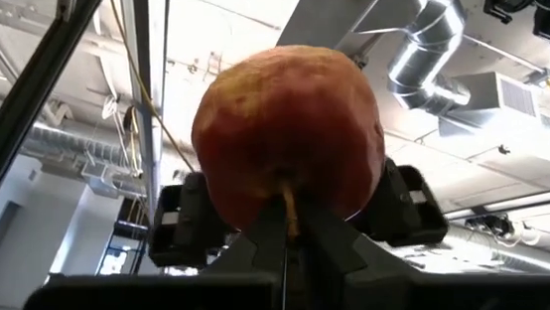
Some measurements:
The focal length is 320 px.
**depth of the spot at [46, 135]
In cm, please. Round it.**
The spot at [46, 135] sits about 417 cm away.

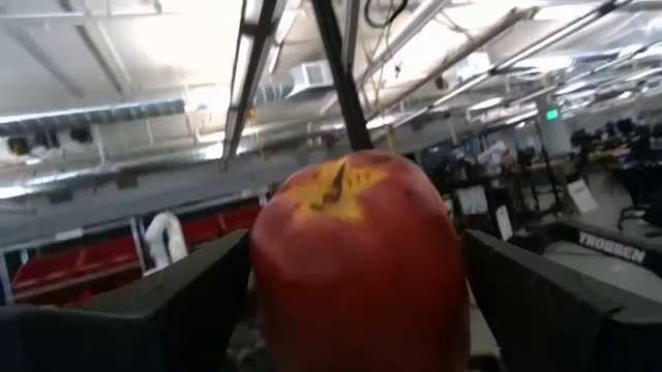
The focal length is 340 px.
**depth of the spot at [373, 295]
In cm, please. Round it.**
The spot at [373, 295] sits about 8 cm away.

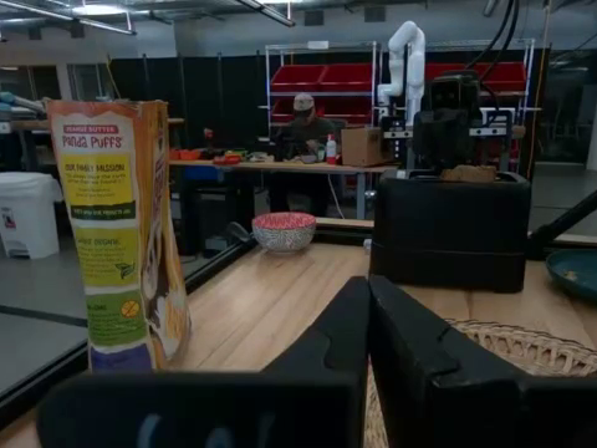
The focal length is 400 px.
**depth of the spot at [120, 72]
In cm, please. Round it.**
The spot at [120, 72] sits about 507 cm away.

